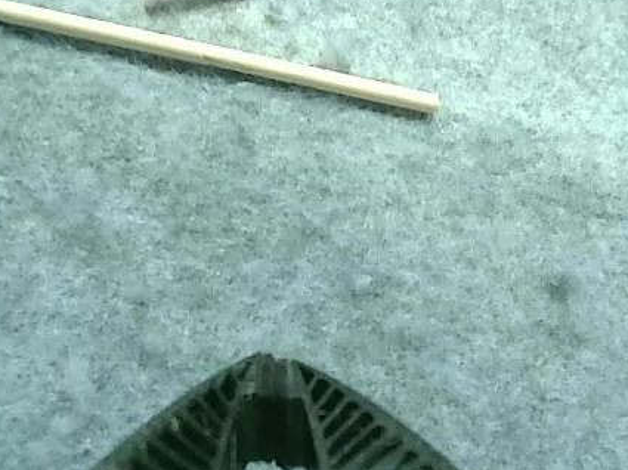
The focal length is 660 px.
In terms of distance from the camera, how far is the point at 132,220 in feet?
0.552

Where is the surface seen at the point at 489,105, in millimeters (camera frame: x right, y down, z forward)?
(53, -39, 201)

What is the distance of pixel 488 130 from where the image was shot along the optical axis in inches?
7.79

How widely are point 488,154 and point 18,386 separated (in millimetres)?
138

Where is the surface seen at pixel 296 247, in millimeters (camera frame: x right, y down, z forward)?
(-5, 3, 174)

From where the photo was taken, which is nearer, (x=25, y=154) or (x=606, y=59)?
(x=25, y=154)

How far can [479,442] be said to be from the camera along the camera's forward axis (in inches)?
6.42

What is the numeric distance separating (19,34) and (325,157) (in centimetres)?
8.8

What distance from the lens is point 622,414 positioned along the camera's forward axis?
17.2 cm

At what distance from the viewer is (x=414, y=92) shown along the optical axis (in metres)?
0.195

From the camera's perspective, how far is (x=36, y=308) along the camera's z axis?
0.157 metres

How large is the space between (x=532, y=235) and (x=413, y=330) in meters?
0.047

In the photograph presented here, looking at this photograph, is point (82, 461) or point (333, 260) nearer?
point (82, 461)

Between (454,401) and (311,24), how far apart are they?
0.380ft

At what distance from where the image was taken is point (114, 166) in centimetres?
17.2

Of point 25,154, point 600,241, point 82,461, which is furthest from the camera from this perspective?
point 600,241

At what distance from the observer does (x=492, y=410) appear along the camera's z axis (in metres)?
0.167

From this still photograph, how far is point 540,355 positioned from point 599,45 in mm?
109

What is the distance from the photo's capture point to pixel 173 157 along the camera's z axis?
0.176 metres

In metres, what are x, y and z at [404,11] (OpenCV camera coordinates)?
(0.028, -0.070, 0.208)

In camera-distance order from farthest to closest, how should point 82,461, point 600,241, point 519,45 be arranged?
point 519,45 → point 600,241 → point 82,461

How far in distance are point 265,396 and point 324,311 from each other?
0.055 metres

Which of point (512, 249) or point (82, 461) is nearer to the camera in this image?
point (82, 461)
